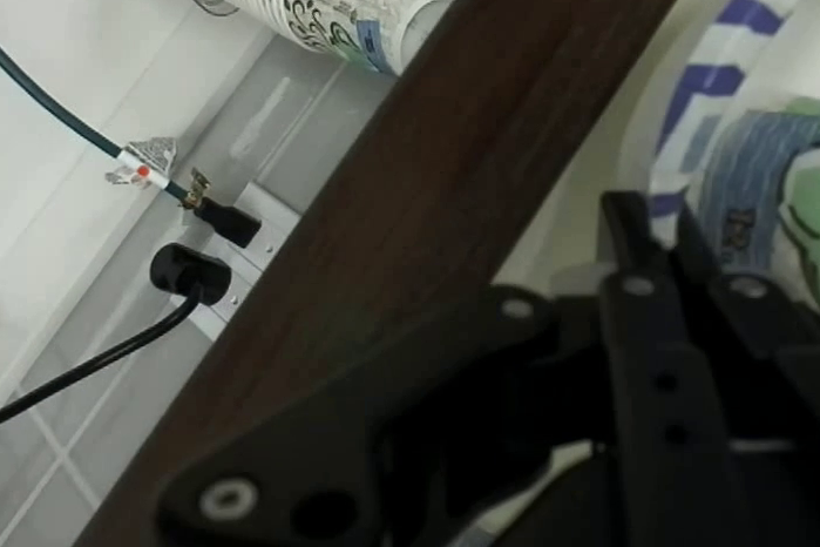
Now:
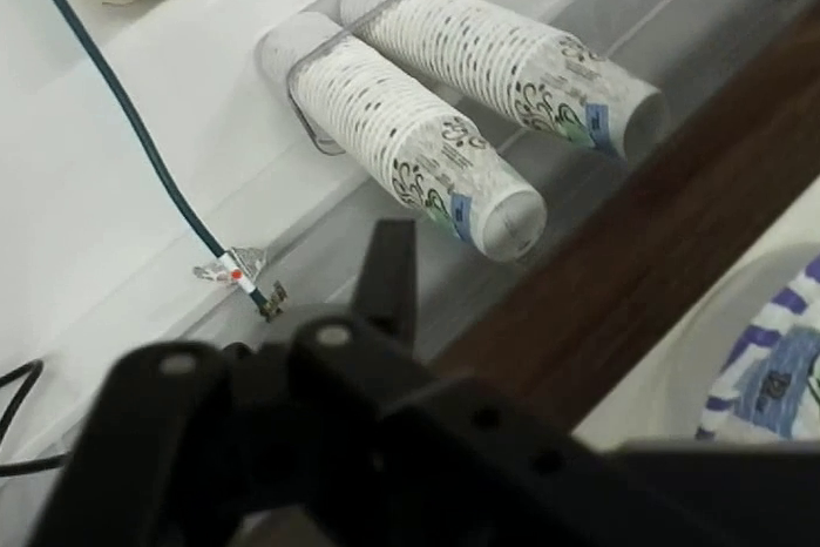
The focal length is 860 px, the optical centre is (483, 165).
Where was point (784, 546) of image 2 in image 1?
on the gripper
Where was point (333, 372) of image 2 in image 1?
on the gripper
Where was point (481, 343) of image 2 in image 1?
[360, 182]
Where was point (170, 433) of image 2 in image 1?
on the gripper
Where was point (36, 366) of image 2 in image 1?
out of view
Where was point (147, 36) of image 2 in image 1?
out of view
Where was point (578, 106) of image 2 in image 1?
out of view
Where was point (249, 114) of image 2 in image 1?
out of view
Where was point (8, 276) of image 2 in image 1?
out of view
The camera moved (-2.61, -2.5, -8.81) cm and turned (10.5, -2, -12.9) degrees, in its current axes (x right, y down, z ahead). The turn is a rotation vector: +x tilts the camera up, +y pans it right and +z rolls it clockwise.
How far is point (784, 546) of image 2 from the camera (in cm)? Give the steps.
In image 1: it moves with the camera, so can't triangulate
Depth by eye ≈ 8.2 cm
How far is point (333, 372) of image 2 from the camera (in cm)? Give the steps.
In image 1: it moves with the camera, so can't triangulate
Depth by eye ≈ 10.8 cm
